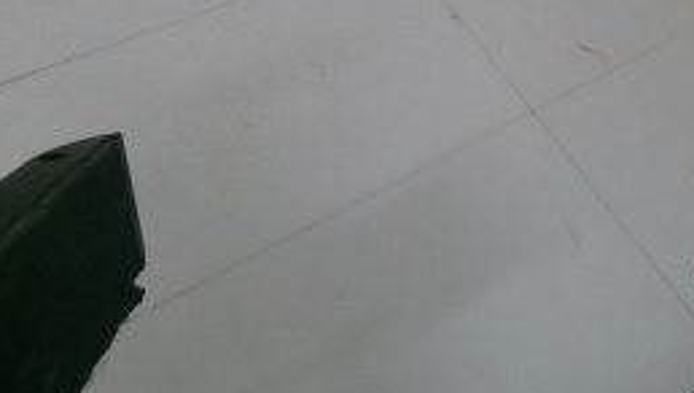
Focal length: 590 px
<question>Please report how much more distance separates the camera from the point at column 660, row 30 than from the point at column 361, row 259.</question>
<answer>The extra depth of the point at column 660, row 30 over the point at column 361, row 259 is 2.1 in.</answer>
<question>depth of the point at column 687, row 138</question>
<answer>Along the camera's viewing axis, the point at column 687, row 138 is 8.4 in out.</answer>
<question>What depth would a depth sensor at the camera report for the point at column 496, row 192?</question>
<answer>The point at column 496, row 192 sits 7.7 in from the camera.</answer>
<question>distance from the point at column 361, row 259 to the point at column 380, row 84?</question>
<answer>The point at column 380, row 84 lies at a distance from the point at column 361, row 259 of about 2.6 in.</answer>
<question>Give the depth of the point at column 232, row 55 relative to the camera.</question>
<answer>The picture puts the point at column 232, row 55 at a depth of 8.3 in.</answer>
